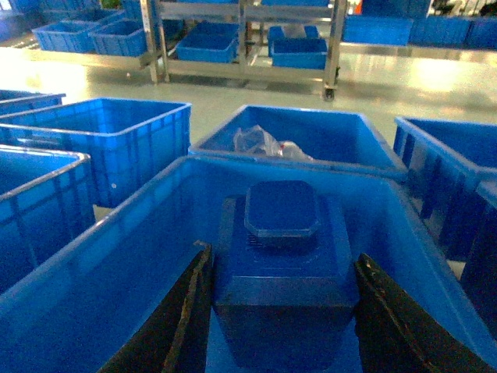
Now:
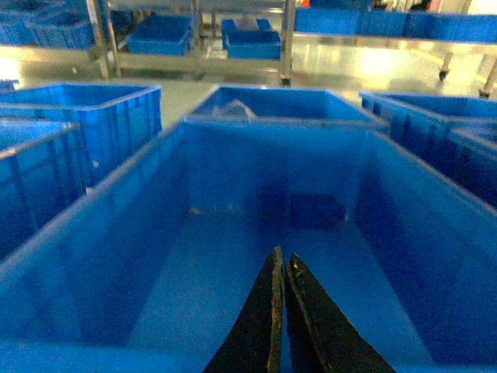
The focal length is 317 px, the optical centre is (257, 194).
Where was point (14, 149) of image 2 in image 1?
[15, 190]
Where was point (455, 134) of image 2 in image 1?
[484, 189]
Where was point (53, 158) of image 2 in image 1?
[59, 192]
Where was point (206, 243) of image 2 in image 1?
hidden
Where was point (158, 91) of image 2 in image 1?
[188, 108]
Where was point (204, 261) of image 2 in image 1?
hidden
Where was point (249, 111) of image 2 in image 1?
[269, 137]
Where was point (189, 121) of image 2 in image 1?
[196, 155]
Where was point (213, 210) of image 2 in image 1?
[216, 244]
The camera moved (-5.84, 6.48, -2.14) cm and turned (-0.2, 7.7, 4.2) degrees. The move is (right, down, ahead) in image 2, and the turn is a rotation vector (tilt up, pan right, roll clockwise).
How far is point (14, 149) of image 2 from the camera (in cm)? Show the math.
Match in image 1: (15, 190)
Lens distortion: small
Corrected for the turn = (15, 190) rotated by (0.2, -7.7, -4.2) degrees = (-60, 210)
Parallax in x = -60 − 14 = -74 px
Pixels from centre = -60 − 257 = -317 px
Depth = (focal length × move right − pixels from centre × move ahead) ÷ parallax = (317 × (-5.84) − (-317) × (-2.14)) ÷ (-74) = (-1851.28 − 678.38) ÷ (-74) = -2529.66 ÷ (-74) = 34.2 cm
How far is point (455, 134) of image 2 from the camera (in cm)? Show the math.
Match in image 1: (484, 189)
Lens distortion: small
Corrected for the turn = (484, 189) rotated by (0.2, -7.7, -4.2) degrees = (424, 175)
Parallax in y = 175 − 134 = 41 px
Pixels from centre = 175 − 194 = -19 px
Depth = (focal length × move down − pixels from centre × move ahead) ÷ parallax = (317 × 6.48 − (-19) × (-2.14)) ÷ 41 = (2054.16 − 40.66) ÷ 41 = 2013.5 ÷ 41 = 49.1 cm
